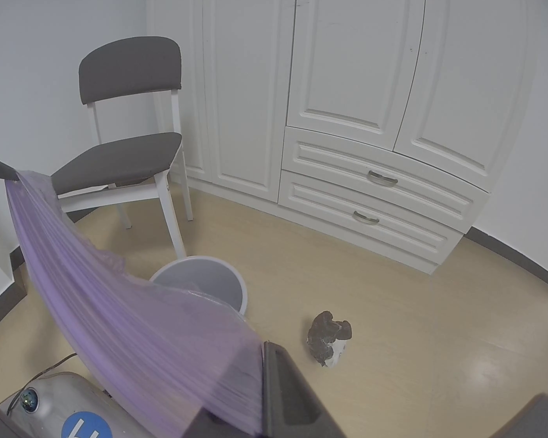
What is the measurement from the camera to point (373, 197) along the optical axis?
0.75 m

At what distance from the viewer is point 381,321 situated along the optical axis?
601 mm

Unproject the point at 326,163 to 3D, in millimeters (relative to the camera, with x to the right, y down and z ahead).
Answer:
(203, -214, 763)

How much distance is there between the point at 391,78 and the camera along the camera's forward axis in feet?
1.71

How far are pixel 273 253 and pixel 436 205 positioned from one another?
0.66 meters

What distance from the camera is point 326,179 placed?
2.620 feet

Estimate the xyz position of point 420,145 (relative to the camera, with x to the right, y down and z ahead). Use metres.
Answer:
(0.486, -0.252, 0.583)

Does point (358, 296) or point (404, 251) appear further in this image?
point (404, 251)

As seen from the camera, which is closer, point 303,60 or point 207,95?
point 303,60

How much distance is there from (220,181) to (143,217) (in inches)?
18.04

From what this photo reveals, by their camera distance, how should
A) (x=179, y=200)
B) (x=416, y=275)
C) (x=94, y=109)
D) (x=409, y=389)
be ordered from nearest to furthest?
(x=409, y=389)
(x=94, y=109)
(x=416, y=275)
(x=179, y=200)

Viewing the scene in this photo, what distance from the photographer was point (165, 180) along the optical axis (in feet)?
1.50

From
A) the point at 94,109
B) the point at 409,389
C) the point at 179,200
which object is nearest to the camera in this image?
the point at 409,389

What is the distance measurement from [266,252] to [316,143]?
472 millimetres

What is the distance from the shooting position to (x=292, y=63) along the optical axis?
0.62 metres

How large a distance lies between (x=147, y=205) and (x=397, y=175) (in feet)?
4.00

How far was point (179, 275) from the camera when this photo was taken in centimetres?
45.7

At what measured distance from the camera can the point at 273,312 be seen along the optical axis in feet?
2.00

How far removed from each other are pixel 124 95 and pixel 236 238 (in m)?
0.73

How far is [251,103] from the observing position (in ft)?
2.52

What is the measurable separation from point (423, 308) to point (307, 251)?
20.89 inches

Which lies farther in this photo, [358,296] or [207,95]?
[207,95]

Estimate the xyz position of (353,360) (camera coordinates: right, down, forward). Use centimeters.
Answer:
(24.3, 40.9, 49.2)
